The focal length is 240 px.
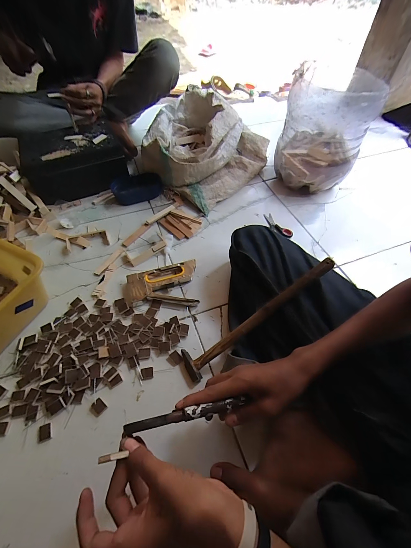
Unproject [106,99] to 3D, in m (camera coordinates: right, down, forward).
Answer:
(-0.340, -0.597, 0.835)

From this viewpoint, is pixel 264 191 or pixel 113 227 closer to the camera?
pixel 113 227

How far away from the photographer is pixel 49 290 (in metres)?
0.589

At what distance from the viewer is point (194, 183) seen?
788mm

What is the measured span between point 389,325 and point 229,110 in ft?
2.509

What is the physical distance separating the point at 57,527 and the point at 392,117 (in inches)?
62.47

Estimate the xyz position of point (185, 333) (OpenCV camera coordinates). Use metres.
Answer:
(-0.042, 0.127, 0.519)

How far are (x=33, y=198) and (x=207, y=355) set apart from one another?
67.6 cm

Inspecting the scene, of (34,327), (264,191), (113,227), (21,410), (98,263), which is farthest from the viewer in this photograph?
(264,191)

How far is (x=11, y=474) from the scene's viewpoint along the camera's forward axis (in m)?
0.381

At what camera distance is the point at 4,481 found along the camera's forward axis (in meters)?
0.376

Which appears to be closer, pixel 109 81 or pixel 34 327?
pixel 34 327

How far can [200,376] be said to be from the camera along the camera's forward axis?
46.4cm

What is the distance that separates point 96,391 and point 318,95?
2.639 feet

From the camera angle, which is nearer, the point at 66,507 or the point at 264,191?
the point at 66,507

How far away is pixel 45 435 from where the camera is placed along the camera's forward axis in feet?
1.349

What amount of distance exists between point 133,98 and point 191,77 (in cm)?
125.2

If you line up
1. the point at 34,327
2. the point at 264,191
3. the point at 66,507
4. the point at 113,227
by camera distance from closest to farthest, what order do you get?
1. the point at 66,507
2. the point at 34,327
3. the point at 113,227
4. the point at 264,191

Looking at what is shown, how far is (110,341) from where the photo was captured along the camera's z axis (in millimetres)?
507

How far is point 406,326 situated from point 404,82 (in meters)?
1.280

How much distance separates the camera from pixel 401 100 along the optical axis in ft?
3.732

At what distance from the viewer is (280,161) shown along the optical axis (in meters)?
0.782

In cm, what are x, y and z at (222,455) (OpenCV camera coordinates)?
(2.8, 29.8, 40.1)
